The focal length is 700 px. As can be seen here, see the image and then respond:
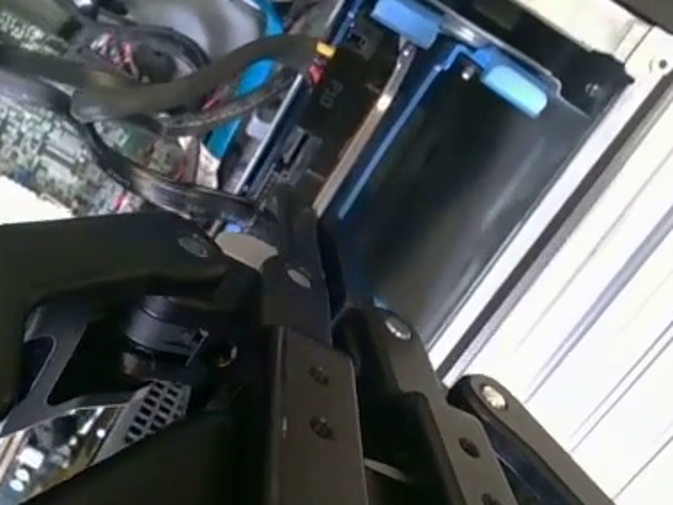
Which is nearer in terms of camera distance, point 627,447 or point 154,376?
point 154,376

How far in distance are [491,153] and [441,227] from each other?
3.1 cm

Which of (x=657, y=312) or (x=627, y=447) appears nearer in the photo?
(x=657, y=312)

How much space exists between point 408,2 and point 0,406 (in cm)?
13.8

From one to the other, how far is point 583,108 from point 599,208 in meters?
0.174

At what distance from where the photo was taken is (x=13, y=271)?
0.279ft

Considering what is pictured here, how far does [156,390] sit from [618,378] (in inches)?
12.57

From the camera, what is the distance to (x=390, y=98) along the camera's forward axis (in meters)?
0.193

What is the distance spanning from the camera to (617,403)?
377 mm

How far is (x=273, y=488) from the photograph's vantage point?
0.236 ft

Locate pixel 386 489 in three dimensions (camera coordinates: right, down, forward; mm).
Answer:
(6, 31, 91)

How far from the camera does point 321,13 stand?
0.187 metres

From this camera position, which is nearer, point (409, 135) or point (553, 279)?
point (409, 135)

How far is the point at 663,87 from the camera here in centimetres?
16.8

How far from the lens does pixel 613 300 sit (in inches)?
14.05

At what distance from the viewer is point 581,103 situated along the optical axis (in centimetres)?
17.9

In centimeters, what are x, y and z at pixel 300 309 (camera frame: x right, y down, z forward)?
(-0.6, 0.9, 11.2)

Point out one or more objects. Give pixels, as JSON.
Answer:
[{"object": "black wire plug", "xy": [229, 206]}]
